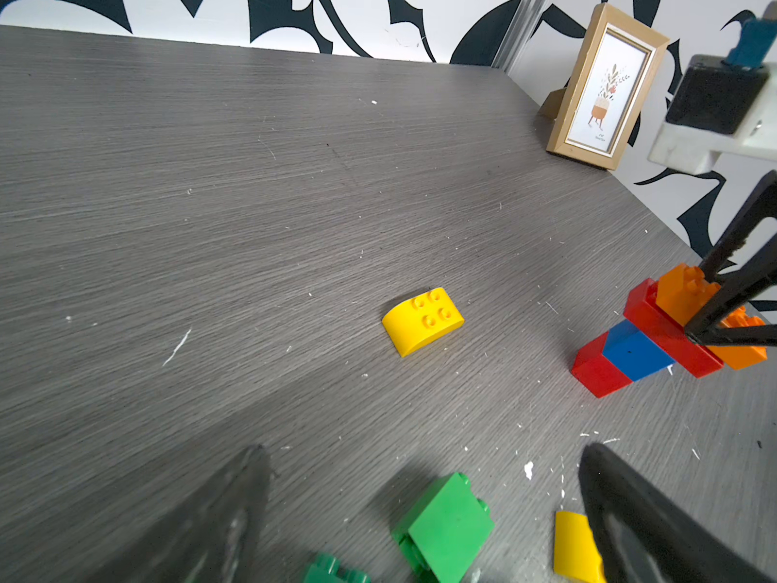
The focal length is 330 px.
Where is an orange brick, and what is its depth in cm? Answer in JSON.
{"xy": [684, 290], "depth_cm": 21.4}
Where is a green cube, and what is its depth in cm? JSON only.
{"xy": [441, 535], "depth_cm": 16.2}
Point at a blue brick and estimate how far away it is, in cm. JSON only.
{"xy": [632, 351], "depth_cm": 25.0}
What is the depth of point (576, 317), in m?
0.34
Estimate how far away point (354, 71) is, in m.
0.48
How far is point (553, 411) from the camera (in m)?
0.27
